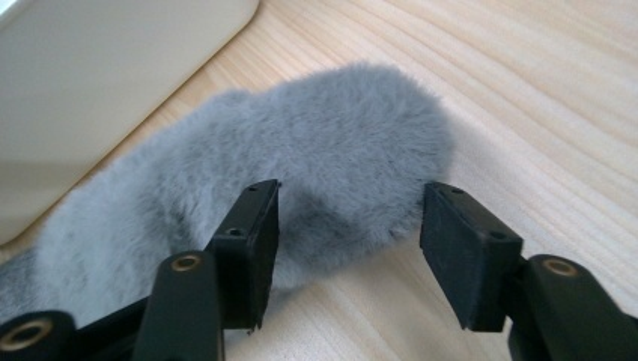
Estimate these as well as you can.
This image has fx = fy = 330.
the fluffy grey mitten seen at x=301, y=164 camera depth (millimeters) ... 136
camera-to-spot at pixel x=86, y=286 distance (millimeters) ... 148
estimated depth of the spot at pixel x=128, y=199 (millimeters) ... 154
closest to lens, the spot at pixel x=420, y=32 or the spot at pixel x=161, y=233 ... spot at pixel x=161, y=233
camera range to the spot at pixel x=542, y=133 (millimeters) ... 153
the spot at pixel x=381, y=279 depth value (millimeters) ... 151
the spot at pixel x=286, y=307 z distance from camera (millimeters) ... 158
